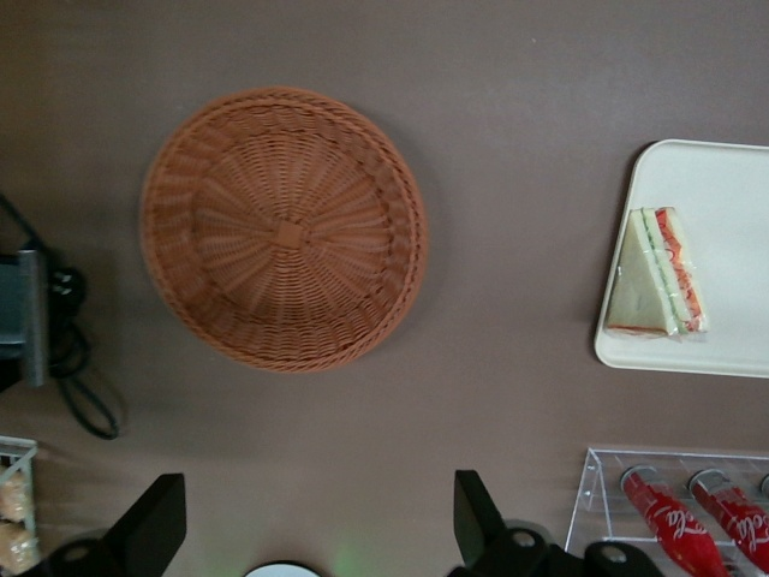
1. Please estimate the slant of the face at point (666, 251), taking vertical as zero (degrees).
41
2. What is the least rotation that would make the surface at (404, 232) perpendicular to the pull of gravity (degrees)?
57
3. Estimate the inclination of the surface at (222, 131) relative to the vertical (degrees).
44
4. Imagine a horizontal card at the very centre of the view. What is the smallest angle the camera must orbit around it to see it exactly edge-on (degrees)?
73
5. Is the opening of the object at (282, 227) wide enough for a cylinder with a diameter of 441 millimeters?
No.
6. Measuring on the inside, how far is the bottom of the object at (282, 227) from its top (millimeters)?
47
